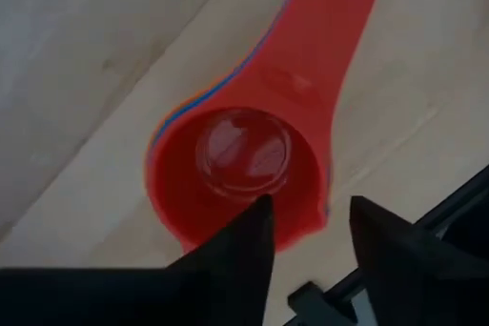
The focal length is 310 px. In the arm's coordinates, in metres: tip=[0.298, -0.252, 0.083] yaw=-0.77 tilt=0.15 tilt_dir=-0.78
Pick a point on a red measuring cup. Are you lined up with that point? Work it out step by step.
Red measuring cup: at (241, 145)
Going straight down, the gripper lands at: (301, 176)
Offset right in the picture: about -0.026 m
Offset up in the picture: about 0.010 m
Picture right, in the arm's axes = (cos(yaw), sin(yaw)) = (cos(-0.77), sin(-0.77)) = (0.718, -0.696)
Picture up, in the arm's axes = (-sin(yaw), cos(yaw)) = (0.696, 0.718)
Move = offset right * picture right + offset up * picture up = -0.026 * (0.718, -0.696) + 0.010 * (0.696, 0.718) = (-0.012, 0.025) m
Goal = tip + move = (0.298, -0.252) + (-0.012, 0.025) = (0.286, -0.227) m
Length of the move = sqrt((-0.012)^2 + 0.025^2) = 0.028 m
Lined up (within 0.02 m)? 0.028 >= 0.02, so no
